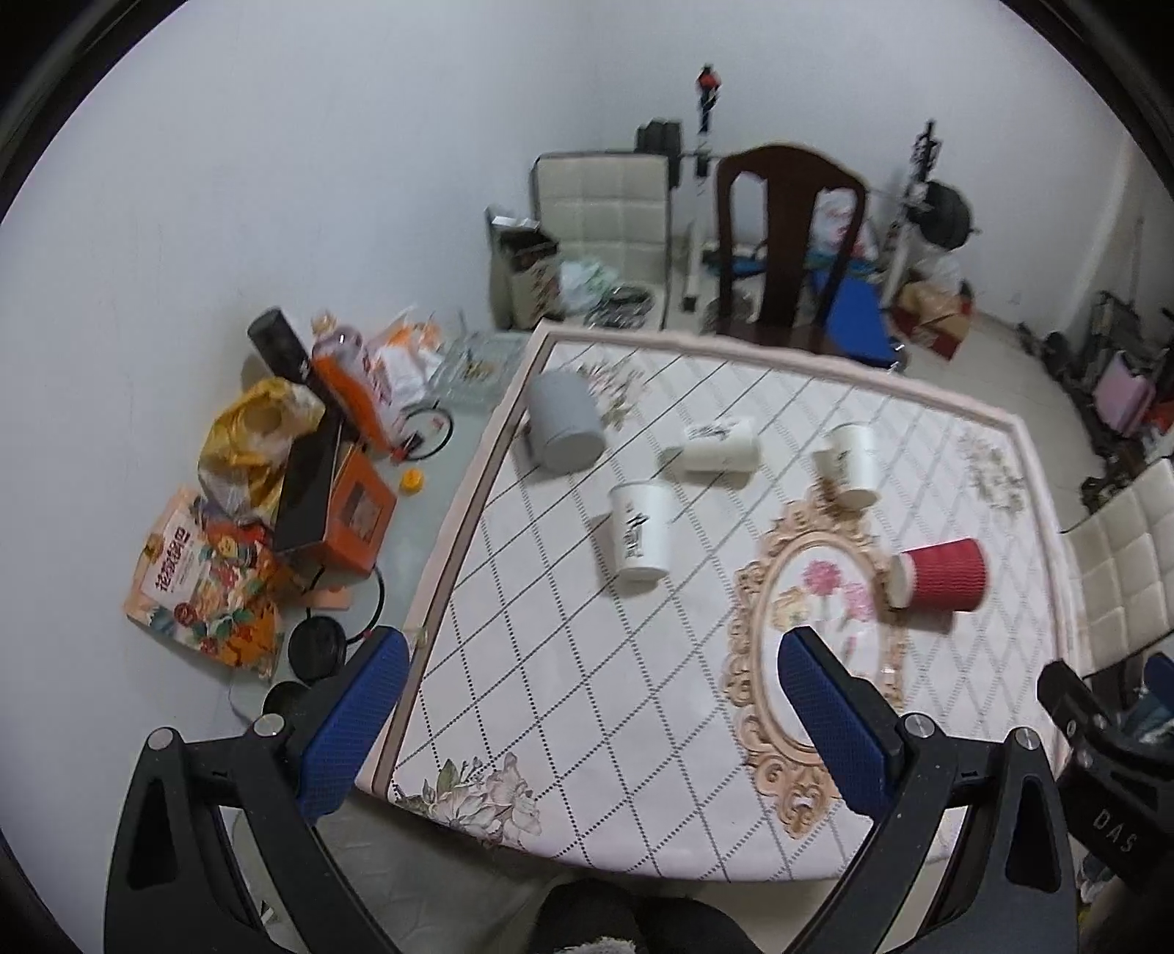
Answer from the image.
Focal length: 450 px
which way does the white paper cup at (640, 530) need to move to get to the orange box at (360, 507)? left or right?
left
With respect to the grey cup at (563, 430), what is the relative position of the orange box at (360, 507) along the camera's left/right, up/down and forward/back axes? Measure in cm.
left 23.8 cm / down 8.7 cm / back 2.4 cm
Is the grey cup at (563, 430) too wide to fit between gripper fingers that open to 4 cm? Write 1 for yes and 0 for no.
1
